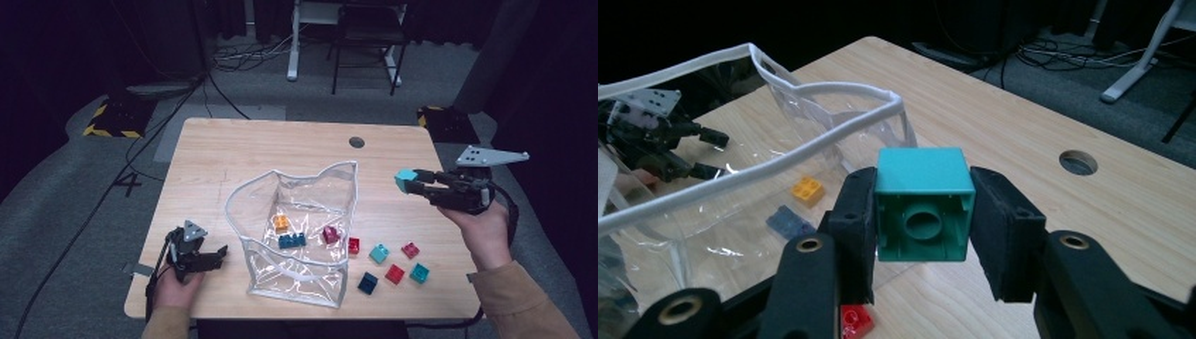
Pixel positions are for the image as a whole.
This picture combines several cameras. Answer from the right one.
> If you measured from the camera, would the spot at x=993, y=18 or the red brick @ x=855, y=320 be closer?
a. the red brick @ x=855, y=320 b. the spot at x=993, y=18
a
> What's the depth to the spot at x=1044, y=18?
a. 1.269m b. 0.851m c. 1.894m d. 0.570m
c
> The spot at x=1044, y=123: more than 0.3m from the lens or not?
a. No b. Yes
b
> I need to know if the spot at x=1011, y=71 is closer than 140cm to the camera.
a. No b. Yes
a
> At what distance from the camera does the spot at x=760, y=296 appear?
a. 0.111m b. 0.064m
b
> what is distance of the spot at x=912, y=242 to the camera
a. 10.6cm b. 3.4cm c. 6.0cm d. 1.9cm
a
